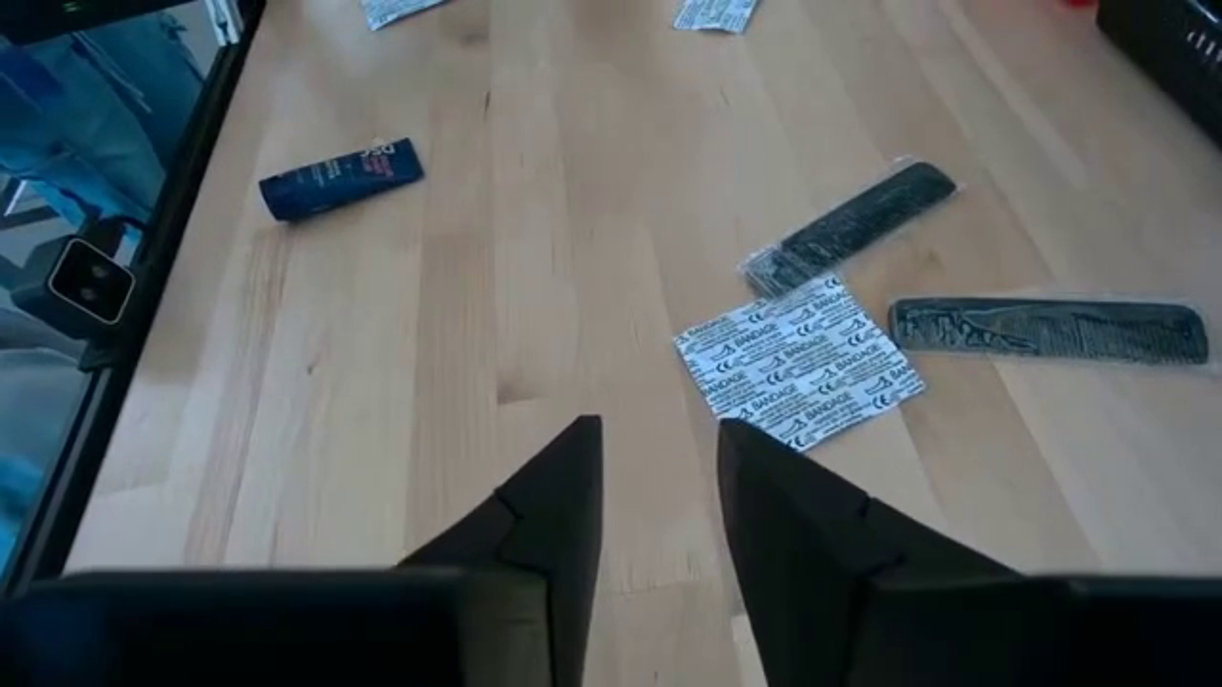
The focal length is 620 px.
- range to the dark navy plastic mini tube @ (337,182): 411 mm
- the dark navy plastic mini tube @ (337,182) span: 102 mm
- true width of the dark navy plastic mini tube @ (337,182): 31 mm
